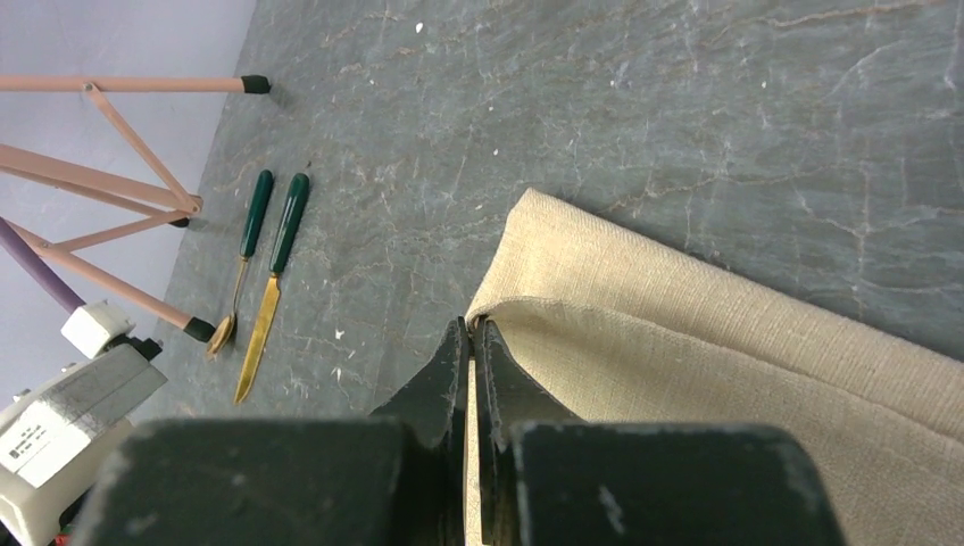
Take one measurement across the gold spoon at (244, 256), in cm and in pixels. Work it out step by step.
Real size ≈ 17.7 cm
Edges: (215, 353), (270, 173)
Size in the image = √((270 − 215)² + (353 − 173)²) = 188 px
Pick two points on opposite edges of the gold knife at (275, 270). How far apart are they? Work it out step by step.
Real size ≈ 19.7 cm
Edges: (239, 403), (303, 174)
Size in the image = √((303 − 239)² + (403 − 174)²) = 238 px
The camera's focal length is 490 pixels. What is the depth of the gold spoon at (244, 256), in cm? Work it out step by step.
Depth = focal length × real size / size in the image = 490 × 17.7 / 188 = 46.1 cm
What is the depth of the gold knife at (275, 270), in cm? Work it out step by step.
Depth = focal length × real size / size in the image = 490 × 19.7 / 238 = 40.6 cm
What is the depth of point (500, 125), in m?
0.238
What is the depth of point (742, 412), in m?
0.132
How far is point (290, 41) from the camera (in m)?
0.506
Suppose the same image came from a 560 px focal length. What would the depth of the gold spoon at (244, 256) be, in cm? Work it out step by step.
Depth = focal length × real size / size in the image = 560 × 17.7 / 188 = 52.7 cm
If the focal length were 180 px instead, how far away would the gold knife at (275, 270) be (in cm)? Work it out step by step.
Depth = focal length × real size / size in the image = 180 × 19.7 / 238 = 14.9 cm
